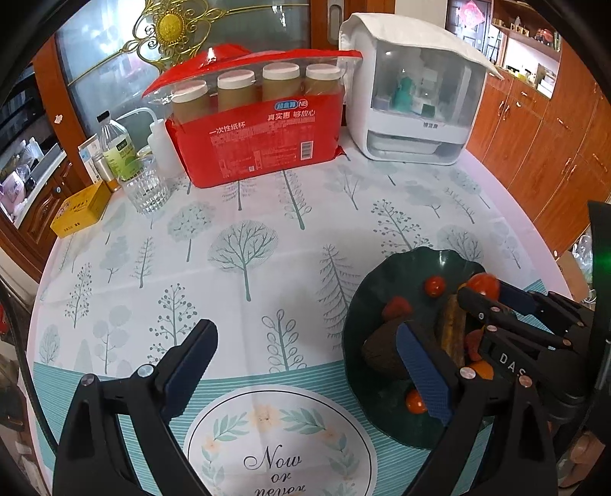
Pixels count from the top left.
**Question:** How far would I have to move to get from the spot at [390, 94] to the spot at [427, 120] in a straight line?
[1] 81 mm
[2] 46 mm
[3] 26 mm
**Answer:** 1

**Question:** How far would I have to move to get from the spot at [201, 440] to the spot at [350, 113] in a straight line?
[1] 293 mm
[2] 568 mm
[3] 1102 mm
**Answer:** 2

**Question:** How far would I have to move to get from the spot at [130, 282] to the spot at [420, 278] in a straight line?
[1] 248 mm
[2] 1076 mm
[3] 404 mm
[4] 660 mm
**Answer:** 3

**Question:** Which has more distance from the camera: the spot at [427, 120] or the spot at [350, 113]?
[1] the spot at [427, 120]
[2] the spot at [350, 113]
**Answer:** 2

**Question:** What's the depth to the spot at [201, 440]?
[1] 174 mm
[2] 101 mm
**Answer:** 1

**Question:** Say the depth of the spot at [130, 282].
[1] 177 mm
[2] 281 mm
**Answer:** 2

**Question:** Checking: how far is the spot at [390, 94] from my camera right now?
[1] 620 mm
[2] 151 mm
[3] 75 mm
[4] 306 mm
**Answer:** 4

